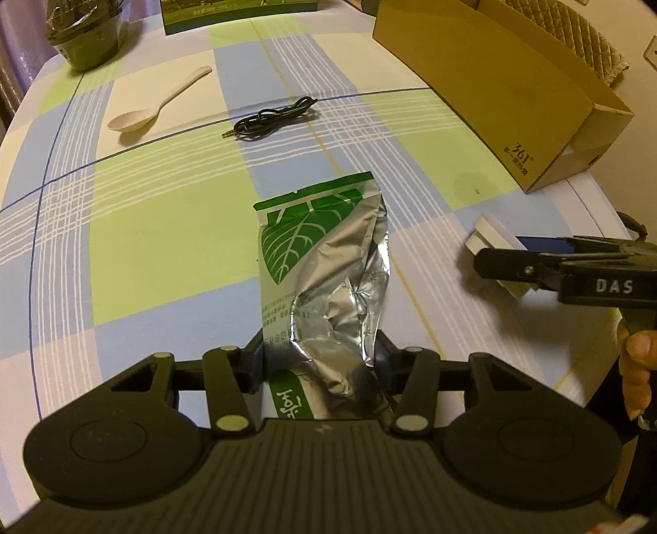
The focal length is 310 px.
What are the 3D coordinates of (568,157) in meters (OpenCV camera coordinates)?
(0.246, -0.104, 0.222)

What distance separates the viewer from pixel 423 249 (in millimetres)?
221

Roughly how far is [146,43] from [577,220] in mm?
661

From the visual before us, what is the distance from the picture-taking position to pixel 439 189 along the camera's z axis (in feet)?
0.822

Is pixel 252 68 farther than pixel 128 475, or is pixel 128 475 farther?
pixel 252 68

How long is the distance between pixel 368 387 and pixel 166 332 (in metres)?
0.131

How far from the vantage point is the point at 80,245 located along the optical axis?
0.192 meters

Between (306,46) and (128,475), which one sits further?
(306,46)

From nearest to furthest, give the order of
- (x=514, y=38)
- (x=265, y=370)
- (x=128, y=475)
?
(x=128, y=475), (x=265, y=370), (x=514, y=38)

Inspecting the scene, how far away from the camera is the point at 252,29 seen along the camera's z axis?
362 mm

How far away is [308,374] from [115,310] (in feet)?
0.495

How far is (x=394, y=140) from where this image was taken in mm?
274

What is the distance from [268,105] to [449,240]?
0.216 m

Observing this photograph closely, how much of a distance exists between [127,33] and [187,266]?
0.514 m

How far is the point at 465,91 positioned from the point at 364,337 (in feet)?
1.011

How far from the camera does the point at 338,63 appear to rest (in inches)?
13.03

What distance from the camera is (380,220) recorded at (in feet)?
0.477

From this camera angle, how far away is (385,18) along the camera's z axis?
1.094 ft

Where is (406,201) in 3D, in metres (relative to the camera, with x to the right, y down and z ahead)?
(0.067, -0.049, 0.240)

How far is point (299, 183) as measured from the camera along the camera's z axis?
23.7 centimetres

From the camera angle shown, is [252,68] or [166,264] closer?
[166,264]

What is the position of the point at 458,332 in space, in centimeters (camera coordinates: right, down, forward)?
(9.3, 4.9, 19.4)

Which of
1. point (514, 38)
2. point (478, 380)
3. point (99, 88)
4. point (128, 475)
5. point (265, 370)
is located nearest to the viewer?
point (128, 475)
